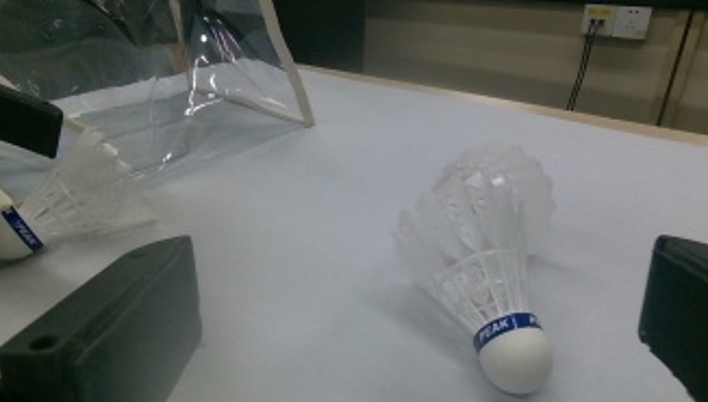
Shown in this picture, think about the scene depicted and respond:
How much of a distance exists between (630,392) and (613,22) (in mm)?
1469

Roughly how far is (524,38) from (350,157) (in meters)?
1.367

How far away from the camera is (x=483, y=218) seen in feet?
0.607

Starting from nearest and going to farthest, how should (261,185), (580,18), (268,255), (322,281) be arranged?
(322,281) < (268,255) < (261,185) < (580,18)

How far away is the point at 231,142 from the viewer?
408 mm

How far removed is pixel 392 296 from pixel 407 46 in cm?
171.6

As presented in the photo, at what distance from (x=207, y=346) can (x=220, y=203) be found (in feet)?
0.429

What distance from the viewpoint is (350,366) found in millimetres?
182

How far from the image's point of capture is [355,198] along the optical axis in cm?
30.9

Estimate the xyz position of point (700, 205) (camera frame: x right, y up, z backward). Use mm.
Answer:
(217, -3, -284)

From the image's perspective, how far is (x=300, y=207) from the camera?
301mm

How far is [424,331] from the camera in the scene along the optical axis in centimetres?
19.7

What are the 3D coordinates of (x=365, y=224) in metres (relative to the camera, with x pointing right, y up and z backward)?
(0.007, -0.014, -0.278)

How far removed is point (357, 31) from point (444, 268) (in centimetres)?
131.5

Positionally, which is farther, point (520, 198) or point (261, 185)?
point (261, 185)

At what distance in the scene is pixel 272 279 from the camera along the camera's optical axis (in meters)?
0.234

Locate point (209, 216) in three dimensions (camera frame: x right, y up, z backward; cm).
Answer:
(-8.8, -1.0, -29.4)

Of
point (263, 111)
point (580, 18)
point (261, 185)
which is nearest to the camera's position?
point (261, 185)

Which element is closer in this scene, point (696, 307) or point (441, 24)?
point (696, 307)

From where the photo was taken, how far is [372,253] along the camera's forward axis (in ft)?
0.825

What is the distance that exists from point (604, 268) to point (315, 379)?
0.155 meters

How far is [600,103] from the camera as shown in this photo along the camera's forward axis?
145.2cm

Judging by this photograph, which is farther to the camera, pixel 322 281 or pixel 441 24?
pixel 441 24
